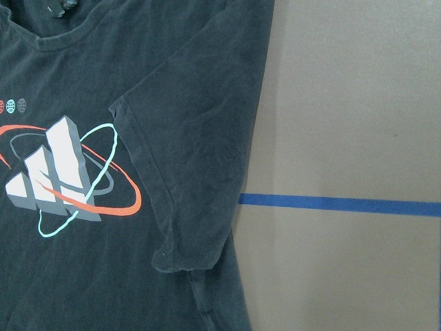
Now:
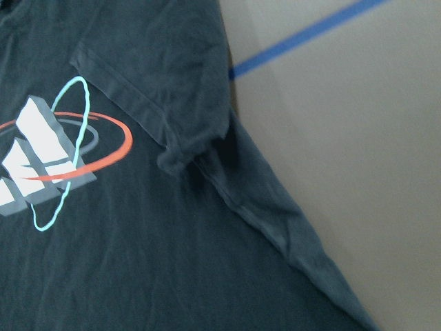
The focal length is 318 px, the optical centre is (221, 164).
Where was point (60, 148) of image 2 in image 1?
[78, 177]
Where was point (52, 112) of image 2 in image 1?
[80, 142]
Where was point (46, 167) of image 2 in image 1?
[61, 186]
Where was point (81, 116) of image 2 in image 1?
[104, 160]
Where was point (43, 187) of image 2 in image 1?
[54, 200]
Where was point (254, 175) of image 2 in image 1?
[228, 296]
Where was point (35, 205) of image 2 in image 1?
[43, 212]
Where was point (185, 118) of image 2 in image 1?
[187, 231]
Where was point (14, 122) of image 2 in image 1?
[45, 131]
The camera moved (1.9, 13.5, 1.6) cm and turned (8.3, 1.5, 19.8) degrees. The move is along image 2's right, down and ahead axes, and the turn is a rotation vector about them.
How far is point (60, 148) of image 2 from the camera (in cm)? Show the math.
In image 1: (78, 177)
Lens distortion: small
Without the rotation = (78, 177) rotated by (-8.3, -1.5, -19.8) degrees = (85, 275)
Parallax in y = 275 - 148 = 127 px
Pixels from centre = 275 - 164 = 111 px
Depth = (focal length * move down - pixels from centre * move ahead) / parallax = (318 * 13.5 - 111 * 1.6) / 127 = (4293 - 177.6) / 127 = 4115.4 / 127 = 32.4 cm
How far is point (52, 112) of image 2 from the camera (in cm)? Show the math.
In image 1: (80, 142)
Lens distortion: small
Without the rotation = (80, 142) rotated by (-8.3, -1.5, -19.8) degrees = (77, 239)
Parallax in y = 239 - 112 = 127 px
Pixels from centre = 239 - 164 = 75 px
Depth = (focal length * move down - pixels from centre * move ahead) / parallax = (318 * 13.5 - 75 * 1.6) / 127 = (4293 - 120) / 127 = 4173 / 127 = 32.9 cm
